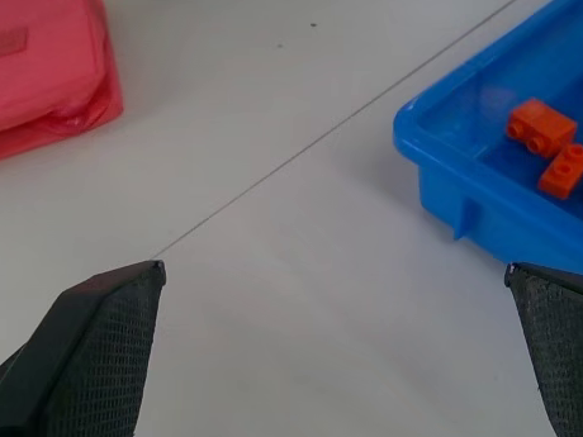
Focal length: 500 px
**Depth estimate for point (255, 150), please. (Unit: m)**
Depth: 0.313m.

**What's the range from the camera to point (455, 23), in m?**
Maybe 0.360m.

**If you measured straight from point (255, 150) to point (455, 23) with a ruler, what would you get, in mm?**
approx 176mm

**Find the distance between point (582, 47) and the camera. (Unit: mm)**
Roughly 289mm.

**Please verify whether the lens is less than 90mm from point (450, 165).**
Nope

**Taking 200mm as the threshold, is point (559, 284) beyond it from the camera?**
Nope

